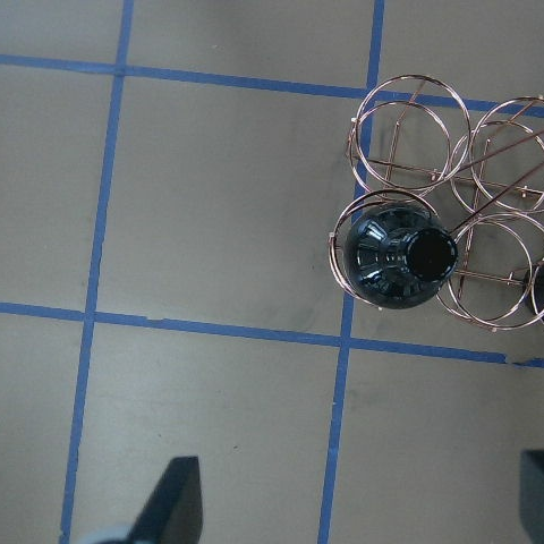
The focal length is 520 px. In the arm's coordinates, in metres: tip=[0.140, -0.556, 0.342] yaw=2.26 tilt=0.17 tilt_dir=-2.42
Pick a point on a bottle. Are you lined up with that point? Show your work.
Bottle: pixel (401, 255)
Where the gripper would land: (334, 360)
Offset right in the picture ≈ 0.029 m
Offset up in the picture ≈ 0.072 m
Picture right, in the arm's axes = (cos(yaw), sin(yaw)) = (cos(2.26), sin(2.26)) = (-0.636, 0.772)
Picture up, in the arm's axes = (-sin(yaw), cos(yaw)) = (-0.772, -0.636)
Move = offset right * picture right + offset up * picture up = 0.029 * (-0.636, 0.772) + 0.072 * (-0.772, -0.636) = (-0.074, -0.023) m
Target = tip + move = (0.140, -0.556) + (-0.074, -0.023) = (0.066, -0.579) m
Length of the move = sqrt((-0.074)^2 + (-0.023)^2) = 0.077 m
Lined up (within 0.02 m)? 0.077 >= 0.02, so no
